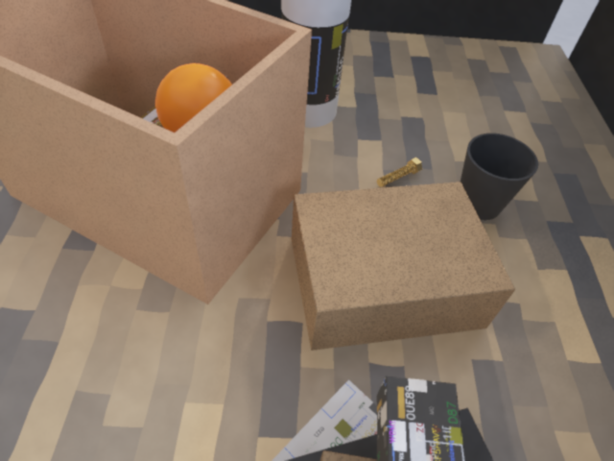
How far away from the viewer does the cup at (499,162) sit? [cm] A rough figure will do. Format: JSON
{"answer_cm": 61}

Is the bolt at (401,172) at less than 48cm from the camera? Format: JSON
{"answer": false}

Would the box at (394,264) be more than 70cm from the camera in this shot? Format: JSON
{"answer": false}

Depth to the surface at (419,280), please. [cm] A rough figure will do. Format: JSON
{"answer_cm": 45}

If I drew a straight line from the box at (394,264) to the cup at (499,162), how long would it be? [cm] A rough figure will do. Format: JSON
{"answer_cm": 25}

The surface at (90,55) and the surface at (456,263): which is further from the camera? Format: JSON
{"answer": "surface at (90,55)"}

does the camera sit more than 92cm from the surface at (77,195)
Format: JSON
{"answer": false}

Find the distance between the bolt at (401,172) and the surface at (77,195). [cm] A rough figure will do. Format: JSON
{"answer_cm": 39}

